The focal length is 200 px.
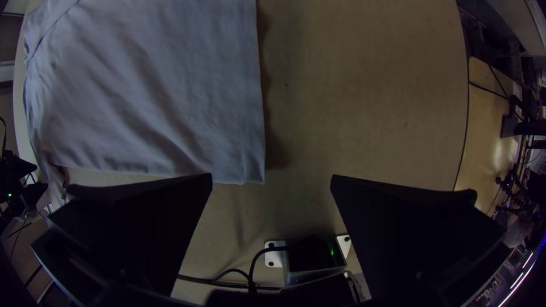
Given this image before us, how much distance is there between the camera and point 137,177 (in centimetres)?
19.4

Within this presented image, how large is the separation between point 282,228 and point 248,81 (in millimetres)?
171

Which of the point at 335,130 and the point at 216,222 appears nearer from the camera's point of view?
the point at 335,130

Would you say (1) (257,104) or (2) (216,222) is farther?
(2) (216,222)

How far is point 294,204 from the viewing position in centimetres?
20.5

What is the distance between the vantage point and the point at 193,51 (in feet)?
0.562

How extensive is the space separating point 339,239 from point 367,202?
0.612ft

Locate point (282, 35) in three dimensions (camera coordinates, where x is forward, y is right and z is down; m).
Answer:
(0.171, 0.010, -0.090)

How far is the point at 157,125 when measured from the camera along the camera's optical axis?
0.599 ft

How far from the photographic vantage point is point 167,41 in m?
0.168

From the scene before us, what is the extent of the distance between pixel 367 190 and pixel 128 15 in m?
0.283

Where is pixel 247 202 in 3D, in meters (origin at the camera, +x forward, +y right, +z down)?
(0.204, -0.027, 0.080)

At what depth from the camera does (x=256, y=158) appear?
0.191 m

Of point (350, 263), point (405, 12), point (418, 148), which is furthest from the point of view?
point (350, 263)

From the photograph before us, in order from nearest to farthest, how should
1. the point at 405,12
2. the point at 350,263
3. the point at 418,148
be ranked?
the point at 405,12
the point at 418,148
the point at 350,263

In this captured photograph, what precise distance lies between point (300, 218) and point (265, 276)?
12.6cm

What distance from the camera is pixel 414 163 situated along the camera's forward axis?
0.199 metres

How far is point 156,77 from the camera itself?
0.174 m

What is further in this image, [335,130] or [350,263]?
[350,263]

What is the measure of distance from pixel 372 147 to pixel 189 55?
0.704 ft

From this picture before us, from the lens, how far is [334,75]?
0.588 ft

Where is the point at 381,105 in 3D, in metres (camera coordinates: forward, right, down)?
(0.185, 0.118, -0.026)
